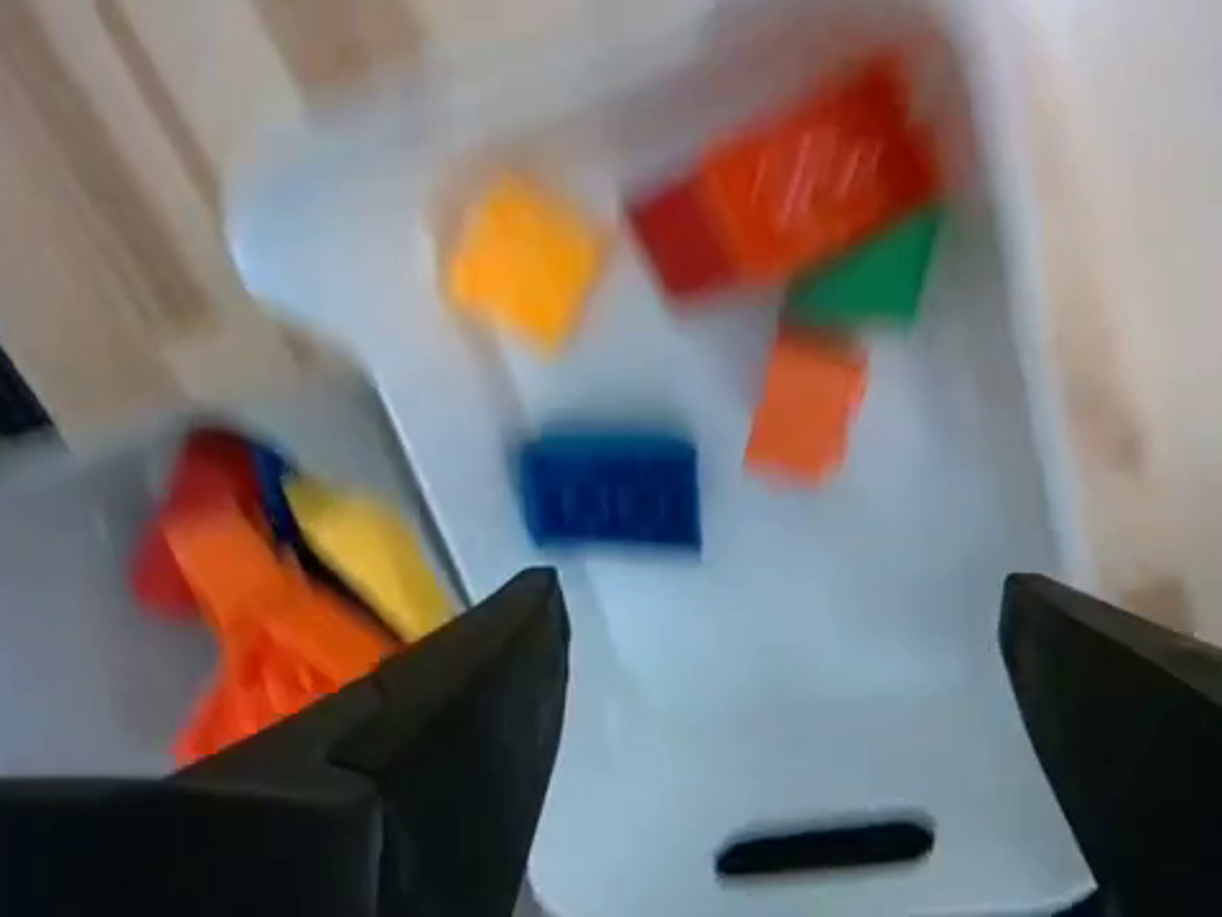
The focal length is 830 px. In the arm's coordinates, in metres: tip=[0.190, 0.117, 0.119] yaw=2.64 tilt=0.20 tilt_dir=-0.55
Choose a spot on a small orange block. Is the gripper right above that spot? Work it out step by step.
Small orange block: pixel (815, 370)
Where the gripper would land: (846, 407)
Offset right in the picture ≈ -0.008 m
Offset up in the picture ≈ 0.009 m
Picture right, in the arm's axes = (cos(yaw), sin(yaw)) = (cos(2.64), sin(2.64)) = (-0.877, 0.481)
Picture up, in the arm's axes = (-sin(yaw), cos(yaw)) = (-0.481, -0.877)
Move = offset right · picture right + offset up · picture up = -0.008 · (-0.877, 0.481) + 0.009 · (-0.481, -0.877) = (0.003, -0.012) m
New position = tip + move = (0.190, 0.117) + (0.003, -0.012) = (0.193, 0.105) m
Distance to move = √(0.003² + (-0.012)²) = 0.012 m
Lined up (within 0.02 m)? 0.012 < 0.02, so yes
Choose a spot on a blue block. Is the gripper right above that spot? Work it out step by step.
Blue block: pixel (607, 482)
Where the gripper would land: (846, 407)
Offset right in the picture ≈ -0.063 m
Offset up in the picture ≈ -0.027 m
Picture right, in the arm's axes = (cos(yaw), sin(yaw)) = (cos(2.64), sin(2.64)) = (-0.877, 0.481)
Picture up, in the arm's axes = (-sin(yaw), cos(yaw)) = (-0.481, -0.877)
Move = offset right · picture right + offset up · picture up = -0.063 · (-0.877, 0.481) + (-0.027) · (-0.481, -0.877) = (0.068, -0.007) m
New position = tip + move = (0.190, 0.117) + (0.068, -0.007) = (0.258, 0.110) m
Distance to move = √(0.068² + (-0.007)²) = 0.068 m
Lined up (within 0.02 m)? 0.068 ≥ 0.02, so no
